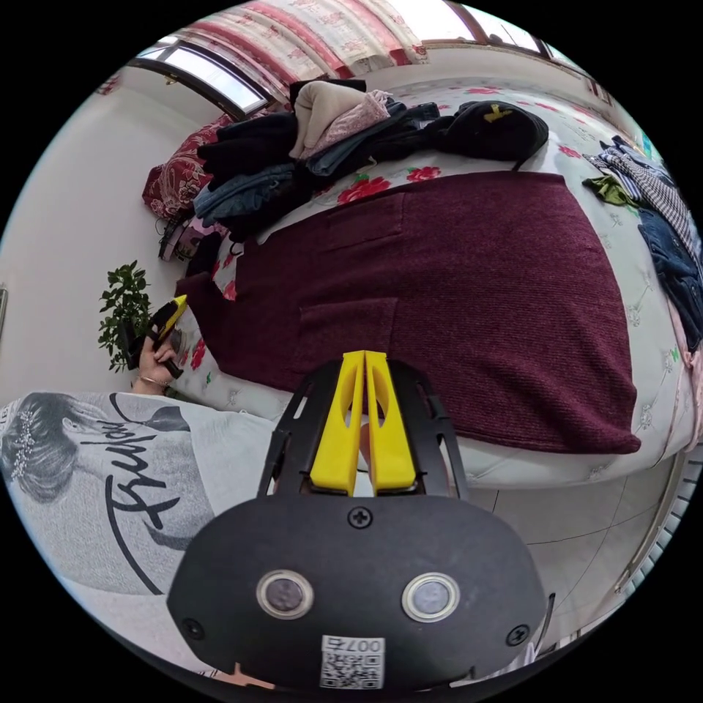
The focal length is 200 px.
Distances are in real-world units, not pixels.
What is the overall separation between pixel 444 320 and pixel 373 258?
0.529 ft

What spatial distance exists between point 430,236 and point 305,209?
0.423 m

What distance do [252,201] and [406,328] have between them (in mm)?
607

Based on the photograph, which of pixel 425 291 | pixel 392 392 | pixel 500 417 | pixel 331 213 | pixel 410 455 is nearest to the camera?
pixel 410 455

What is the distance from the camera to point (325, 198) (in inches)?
18.73

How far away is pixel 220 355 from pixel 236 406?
0.142 meters

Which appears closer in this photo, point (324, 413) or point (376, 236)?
point (324, 413)

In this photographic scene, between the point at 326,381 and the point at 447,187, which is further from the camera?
the point at 447,187

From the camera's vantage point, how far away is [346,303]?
32.4 cm

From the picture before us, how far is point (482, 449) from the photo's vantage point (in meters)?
0.190

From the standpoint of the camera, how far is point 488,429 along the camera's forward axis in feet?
0.603

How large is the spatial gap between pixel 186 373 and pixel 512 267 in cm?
95.4

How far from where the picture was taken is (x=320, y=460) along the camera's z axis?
0.214 ft

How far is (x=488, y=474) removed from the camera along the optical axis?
0.185 metres

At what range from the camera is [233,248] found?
0.694 meters

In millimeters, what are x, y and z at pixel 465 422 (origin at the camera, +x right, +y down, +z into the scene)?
(129, 72, 198)

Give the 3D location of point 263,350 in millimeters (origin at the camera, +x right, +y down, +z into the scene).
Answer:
(-171, -12, 395)

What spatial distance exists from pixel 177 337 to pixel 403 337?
909 millimetres

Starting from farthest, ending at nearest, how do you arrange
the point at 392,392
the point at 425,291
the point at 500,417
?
the point at 425,291, the point at 500,417, the point at 392,392

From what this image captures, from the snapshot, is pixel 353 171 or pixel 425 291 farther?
pixel 353 171

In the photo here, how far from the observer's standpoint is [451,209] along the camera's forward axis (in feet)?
0.885

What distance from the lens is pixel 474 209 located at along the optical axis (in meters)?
0.249

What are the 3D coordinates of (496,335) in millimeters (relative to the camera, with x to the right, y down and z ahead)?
(177, -25, 209)
